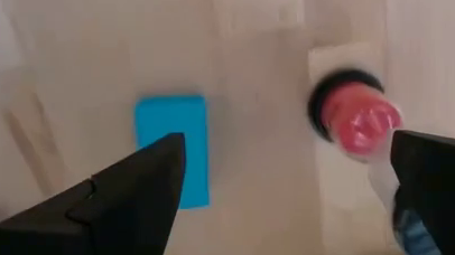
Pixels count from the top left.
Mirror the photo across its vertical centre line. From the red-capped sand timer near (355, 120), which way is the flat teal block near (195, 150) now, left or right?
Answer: right
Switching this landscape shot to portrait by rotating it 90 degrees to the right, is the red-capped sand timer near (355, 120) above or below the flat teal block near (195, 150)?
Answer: below
